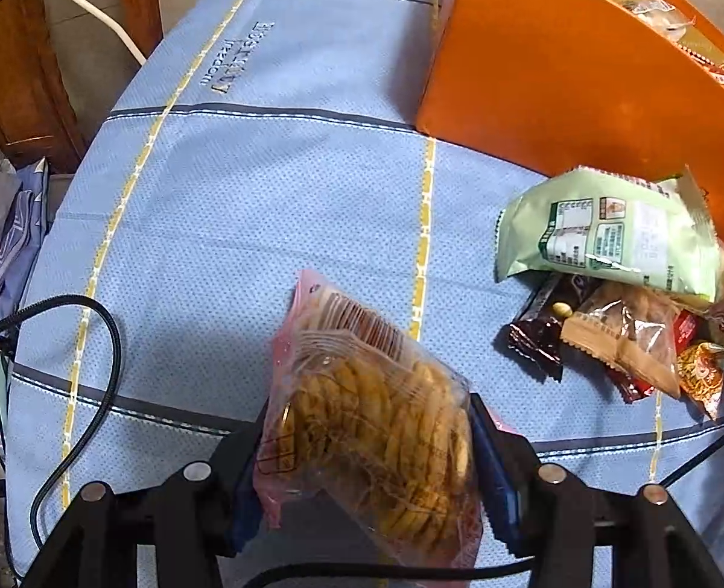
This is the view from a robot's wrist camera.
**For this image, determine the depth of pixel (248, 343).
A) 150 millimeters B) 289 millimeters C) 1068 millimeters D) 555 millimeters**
A

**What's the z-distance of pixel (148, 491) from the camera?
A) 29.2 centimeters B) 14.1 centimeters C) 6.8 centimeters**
C

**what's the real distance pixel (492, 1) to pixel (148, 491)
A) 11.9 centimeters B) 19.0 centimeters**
B

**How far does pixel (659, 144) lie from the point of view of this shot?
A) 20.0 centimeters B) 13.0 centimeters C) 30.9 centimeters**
B

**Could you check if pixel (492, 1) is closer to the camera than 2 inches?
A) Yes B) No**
B

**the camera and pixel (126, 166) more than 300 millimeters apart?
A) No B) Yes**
A

